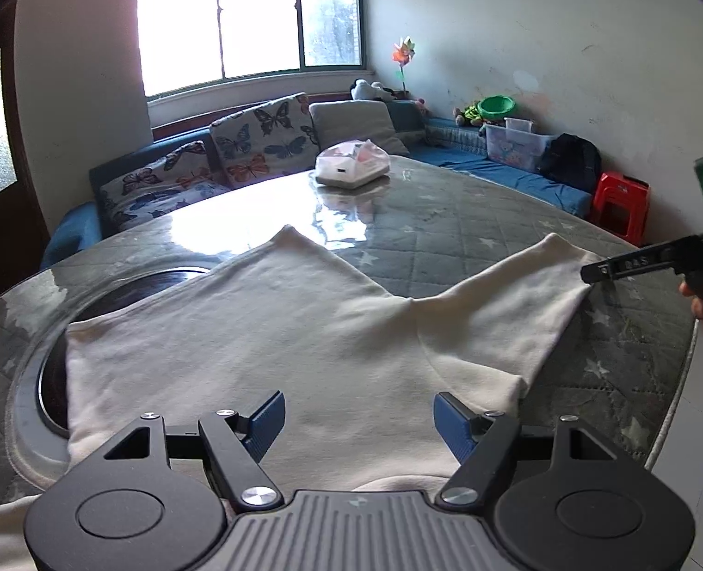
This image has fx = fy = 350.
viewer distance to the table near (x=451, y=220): 0.429 m
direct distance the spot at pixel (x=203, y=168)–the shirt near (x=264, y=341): 1.699 m
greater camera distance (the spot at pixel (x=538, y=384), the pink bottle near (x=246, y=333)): pink bottle not found
